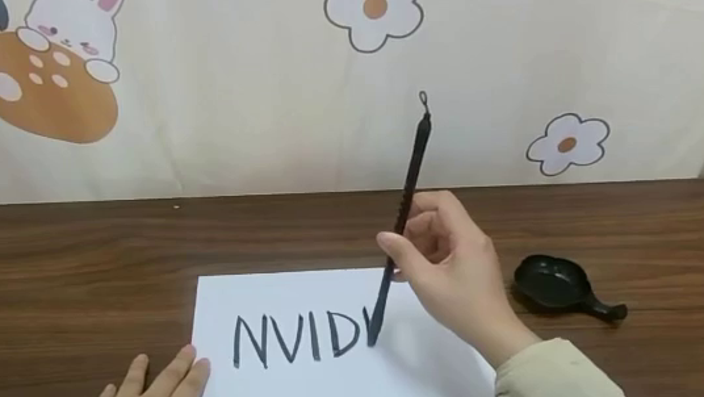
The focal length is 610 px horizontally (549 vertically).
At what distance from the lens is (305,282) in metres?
0.605

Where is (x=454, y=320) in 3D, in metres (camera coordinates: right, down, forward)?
(0.073, 0.097, 0.431)

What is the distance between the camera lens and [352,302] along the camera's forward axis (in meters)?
0.583

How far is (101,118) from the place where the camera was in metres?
0.602

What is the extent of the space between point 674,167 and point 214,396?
59.9cm

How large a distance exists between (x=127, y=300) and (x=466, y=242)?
0.338 m

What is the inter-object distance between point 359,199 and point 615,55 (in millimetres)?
300

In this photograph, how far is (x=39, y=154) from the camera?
653 mm

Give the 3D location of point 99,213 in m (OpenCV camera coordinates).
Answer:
(-0.288, 0.019, 0.686)

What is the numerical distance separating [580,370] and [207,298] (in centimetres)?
34.7

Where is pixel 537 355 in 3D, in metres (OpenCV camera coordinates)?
(0.123, 0.115, 0.401)

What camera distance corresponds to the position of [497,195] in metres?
0.793

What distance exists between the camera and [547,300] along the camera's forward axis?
0.572 meters

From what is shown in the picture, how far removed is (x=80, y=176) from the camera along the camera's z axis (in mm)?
672

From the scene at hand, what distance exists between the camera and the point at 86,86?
574 mm

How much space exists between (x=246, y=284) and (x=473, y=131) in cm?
30.1

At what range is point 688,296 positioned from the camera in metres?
0.604
